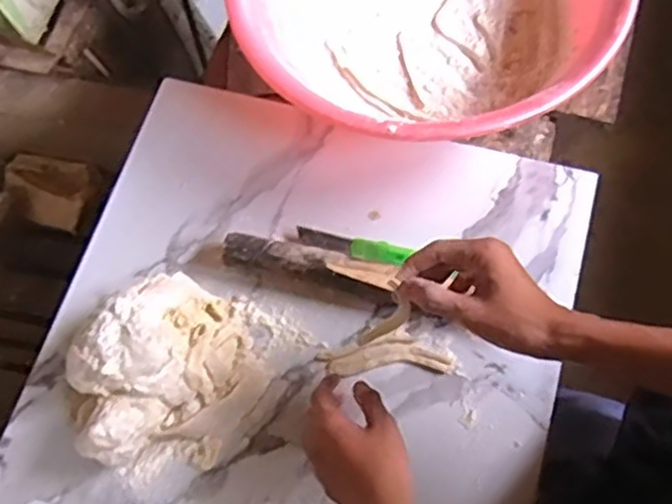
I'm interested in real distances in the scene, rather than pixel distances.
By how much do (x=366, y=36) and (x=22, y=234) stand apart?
2.219ft

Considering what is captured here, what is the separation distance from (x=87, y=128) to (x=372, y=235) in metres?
0.580

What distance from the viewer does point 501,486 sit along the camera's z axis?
24.77 inches

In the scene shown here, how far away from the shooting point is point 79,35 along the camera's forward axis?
43.80 inches

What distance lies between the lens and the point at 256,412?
2.250 ft

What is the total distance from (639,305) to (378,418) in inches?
47.51

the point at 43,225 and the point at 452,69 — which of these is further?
the point at 43,225

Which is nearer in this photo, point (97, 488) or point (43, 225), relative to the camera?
point (97, 488)

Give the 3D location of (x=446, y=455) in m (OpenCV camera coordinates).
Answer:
(0.103, 0.189, 0.649)

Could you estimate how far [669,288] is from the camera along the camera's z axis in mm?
1593

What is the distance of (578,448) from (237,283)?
1.209 feet

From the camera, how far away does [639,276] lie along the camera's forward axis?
5.259 ft

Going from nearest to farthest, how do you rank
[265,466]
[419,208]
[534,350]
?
[534,350], [265,466], [419,208]

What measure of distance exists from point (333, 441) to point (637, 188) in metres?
1.351

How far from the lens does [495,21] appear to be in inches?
31.75

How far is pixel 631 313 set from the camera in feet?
5.180

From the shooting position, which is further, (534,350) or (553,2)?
(553,2)

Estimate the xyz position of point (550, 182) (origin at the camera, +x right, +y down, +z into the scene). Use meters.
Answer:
(0.229, -0.075, 0.726)

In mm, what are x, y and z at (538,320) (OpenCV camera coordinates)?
(149, 51, 504)

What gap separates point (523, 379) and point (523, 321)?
0.172m

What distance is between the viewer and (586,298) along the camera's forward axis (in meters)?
1.579

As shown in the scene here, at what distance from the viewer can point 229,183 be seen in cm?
77.0

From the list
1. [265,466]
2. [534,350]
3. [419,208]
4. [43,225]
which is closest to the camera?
[534,350]
